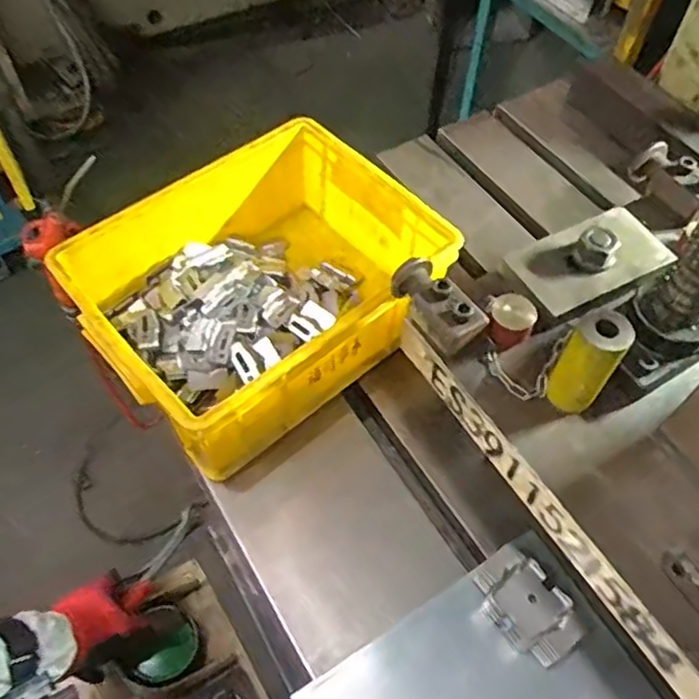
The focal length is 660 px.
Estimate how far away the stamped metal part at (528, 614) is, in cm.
56.6
